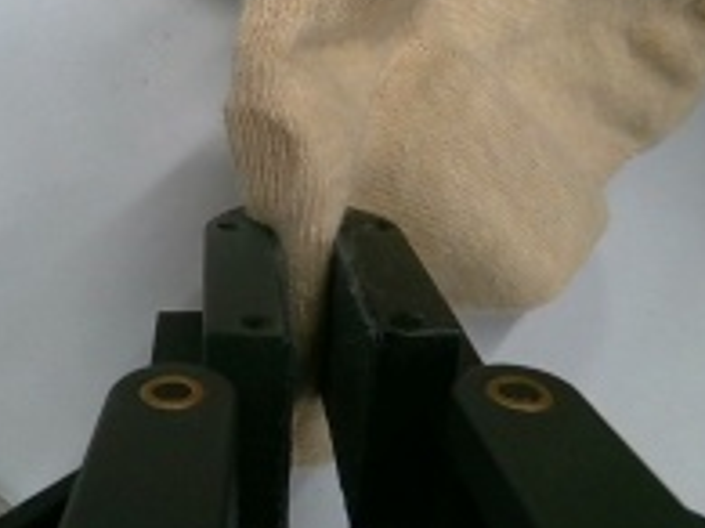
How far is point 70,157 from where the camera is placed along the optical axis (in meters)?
0.116

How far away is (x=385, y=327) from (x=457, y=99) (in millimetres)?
48

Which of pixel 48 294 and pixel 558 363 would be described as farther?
pixel 558 363

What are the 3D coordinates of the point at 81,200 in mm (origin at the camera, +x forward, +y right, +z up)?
(115, -41, 10)

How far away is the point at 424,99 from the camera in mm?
113

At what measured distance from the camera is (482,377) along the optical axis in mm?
78

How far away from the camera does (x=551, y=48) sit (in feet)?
0.425

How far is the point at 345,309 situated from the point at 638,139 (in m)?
0.075

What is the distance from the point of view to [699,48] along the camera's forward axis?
5.17 inches

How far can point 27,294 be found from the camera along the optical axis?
10.8 centimetres

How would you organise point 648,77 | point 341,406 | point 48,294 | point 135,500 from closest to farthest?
point 135,500
point 341,406
point 48,294
point 648,77

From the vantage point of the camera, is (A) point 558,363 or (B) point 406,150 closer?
(B) point 406,150

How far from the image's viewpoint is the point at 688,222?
18.3 centimetres

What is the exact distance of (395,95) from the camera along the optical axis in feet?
0.365

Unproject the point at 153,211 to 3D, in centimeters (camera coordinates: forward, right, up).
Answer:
(12.1, -3.1, 0.8)

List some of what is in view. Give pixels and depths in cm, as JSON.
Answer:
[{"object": "sock", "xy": [460, 59], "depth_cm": 11.7}]
